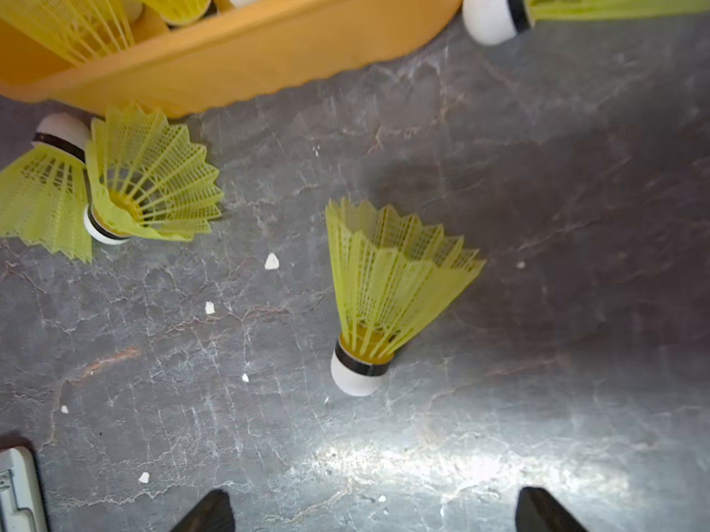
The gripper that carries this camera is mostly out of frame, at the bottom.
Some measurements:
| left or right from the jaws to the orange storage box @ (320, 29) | left |
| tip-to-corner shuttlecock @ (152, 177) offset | left: 13.0 centimetres, then up: 5.4 centimetres, then forward: 15.7 centimetres |
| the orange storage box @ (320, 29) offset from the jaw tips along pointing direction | 10.2 centimetres |
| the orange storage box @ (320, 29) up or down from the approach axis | up |
